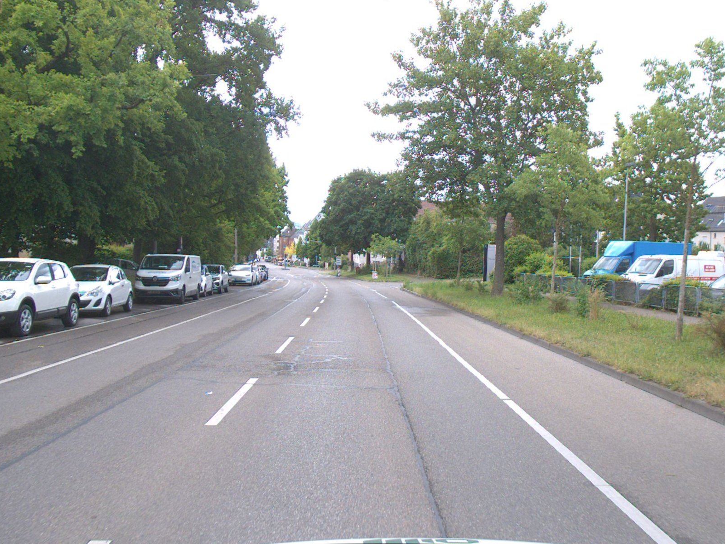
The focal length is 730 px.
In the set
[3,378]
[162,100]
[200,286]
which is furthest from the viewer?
[200,286]

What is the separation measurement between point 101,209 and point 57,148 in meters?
5.02

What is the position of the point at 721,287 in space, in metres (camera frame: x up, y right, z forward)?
(-0.45, 10.96, 22.03)

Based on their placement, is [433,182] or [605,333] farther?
[433,182]

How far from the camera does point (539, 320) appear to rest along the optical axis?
18685 millimetres

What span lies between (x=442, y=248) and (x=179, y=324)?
58314 mm

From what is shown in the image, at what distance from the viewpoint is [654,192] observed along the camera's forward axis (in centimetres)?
4560

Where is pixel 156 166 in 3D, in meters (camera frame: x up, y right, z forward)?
(4.83, -9.90, 35.36)

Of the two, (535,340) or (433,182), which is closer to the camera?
(535,340)

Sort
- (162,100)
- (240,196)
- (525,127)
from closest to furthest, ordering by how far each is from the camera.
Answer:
(162,100)
(525,127)
(240,196)

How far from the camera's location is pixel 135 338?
15.8 m

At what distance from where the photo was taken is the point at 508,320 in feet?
64.1

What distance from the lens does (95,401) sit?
8.38m

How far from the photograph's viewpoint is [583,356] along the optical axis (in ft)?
41.1

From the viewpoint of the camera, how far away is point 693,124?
1216 centimetres

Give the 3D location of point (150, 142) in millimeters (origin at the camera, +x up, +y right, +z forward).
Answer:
(5643, -9690, 33724)

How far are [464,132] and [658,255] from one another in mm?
12507

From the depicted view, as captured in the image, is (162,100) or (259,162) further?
(259,162)

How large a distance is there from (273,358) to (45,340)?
6.09 m

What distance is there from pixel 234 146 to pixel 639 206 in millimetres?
25360

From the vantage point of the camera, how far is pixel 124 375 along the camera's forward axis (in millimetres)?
10434

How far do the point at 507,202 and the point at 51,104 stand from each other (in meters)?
15.5

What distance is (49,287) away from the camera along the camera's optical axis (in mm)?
16744
